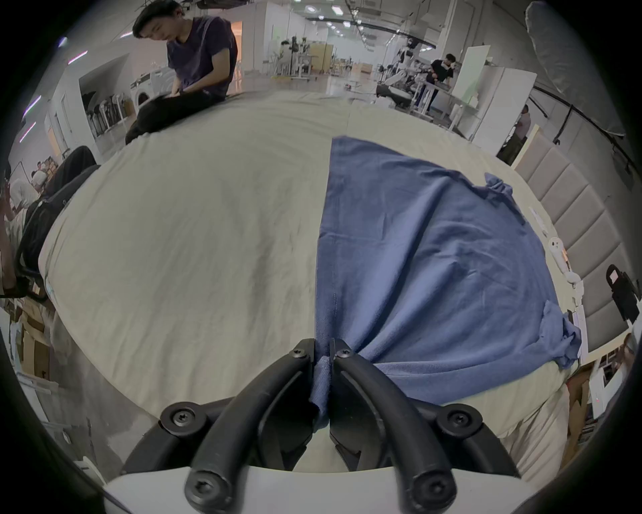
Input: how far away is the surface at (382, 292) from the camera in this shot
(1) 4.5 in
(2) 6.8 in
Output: 2
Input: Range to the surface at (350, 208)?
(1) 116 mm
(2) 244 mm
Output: 2
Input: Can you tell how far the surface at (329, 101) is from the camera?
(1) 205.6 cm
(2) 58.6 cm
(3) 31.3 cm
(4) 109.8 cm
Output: 2
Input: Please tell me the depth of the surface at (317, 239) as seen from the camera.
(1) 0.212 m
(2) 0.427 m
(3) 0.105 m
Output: 1
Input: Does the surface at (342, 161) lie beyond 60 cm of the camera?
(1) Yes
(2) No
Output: 2
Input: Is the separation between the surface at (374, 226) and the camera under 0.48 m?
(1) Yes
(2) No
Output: 1
